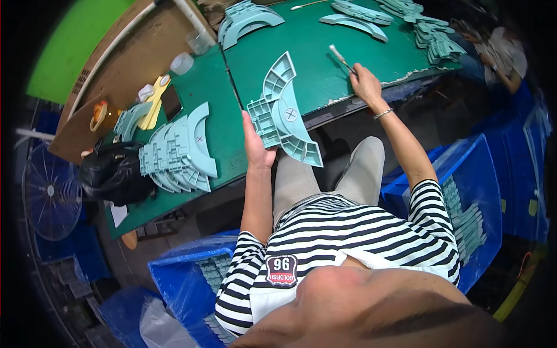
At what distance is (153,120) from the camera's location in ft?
1.818

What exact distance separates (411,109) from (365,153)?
87.4 cm

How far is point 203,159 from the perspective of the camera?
0.480 m

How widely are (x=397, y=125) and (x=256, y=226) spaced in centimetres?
41.4

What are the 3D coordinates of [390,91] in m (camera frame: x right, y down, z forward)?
(0.446, -0.359, 0.595)

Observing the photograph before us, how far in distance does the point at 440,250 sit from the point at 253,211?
1.249ft

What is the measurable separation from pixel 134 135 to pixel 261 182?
0.688m

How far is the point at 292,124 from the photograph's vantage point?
35.8cm

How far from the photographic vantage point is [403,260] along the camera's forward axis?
201 mm

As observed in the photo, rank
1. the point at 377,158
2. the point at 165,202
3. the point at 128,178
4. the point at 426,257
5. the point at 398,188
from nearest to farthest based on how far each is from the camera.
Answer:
the point at 426,257 → the point at 128,178 → the point at 165,202 → the point at 377,158 → the point at 398,188

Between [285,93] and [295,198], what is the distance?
15.46 inches

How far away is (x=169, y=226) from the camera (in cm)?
136.3

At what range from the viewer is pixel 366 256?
22.8 centimetres

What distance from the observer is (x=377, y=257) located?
8.72 inches

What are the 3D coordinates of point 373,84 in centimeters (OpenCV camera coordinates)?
(22.8, -24.0, 37.5)

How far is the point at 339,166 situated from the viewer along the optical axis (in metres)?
1.171

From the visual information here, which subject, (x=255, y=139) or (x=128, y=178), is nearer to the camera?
(x=255, y=139)

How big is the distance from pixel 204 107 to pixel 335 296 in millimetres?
591

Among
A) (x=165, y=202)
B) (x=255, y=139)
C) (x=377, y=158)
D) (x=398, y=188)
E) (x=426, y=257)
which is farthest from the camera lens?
(x=398, y=188)

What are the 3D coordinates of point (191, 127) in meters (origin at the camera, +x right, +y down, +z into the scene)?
(-0.284, -0.149, 0.471)

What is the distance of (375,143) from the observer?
2.166ft

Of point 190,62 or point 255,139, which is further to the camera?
point 190,62
